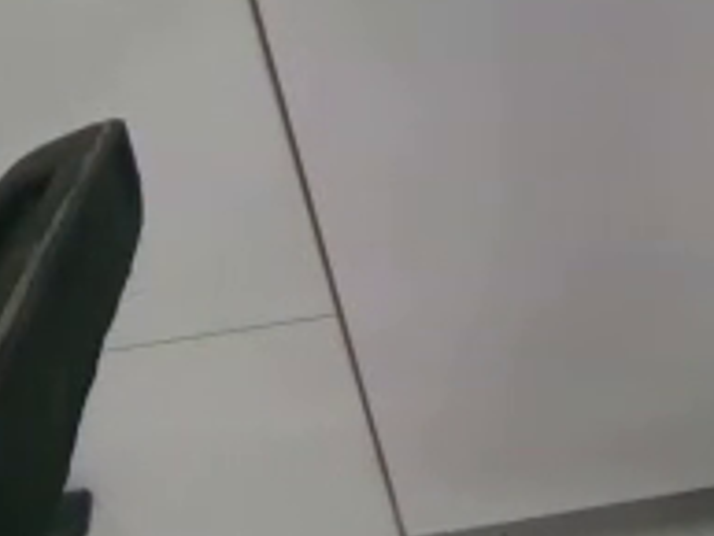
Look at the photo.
Q1. Tell me the distance between the point at (623,319) and the point at (419,231). Give it in mm.
A1. 114 millimetres

Q2. Which is further into the scene, the point at (31,242) or the point at (623,186)?
A2. the point at (623,186)

Q3. I want to know how far the point at (246,83) is from the camera. Give it in mm.
A3. 362 millimetres

Q4. The point at (482,338) is how far from the camera, in mm?
A4. 493 millimetres

Q5. Q: distance between the point at (31,242) and the point at (316,57), in mm?
A5. 255 millimetres

